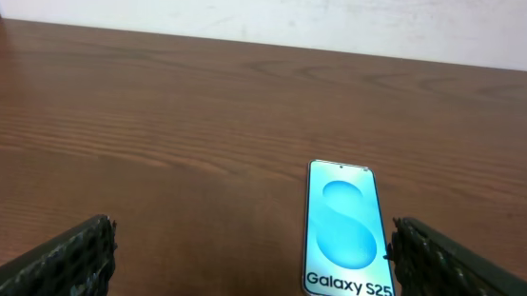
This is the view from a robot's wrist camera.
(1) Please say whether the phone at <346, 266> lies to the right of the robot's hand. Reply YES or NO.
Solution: YES
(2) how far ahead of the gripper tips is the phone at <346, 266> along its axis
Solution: roughly 99 millimeters
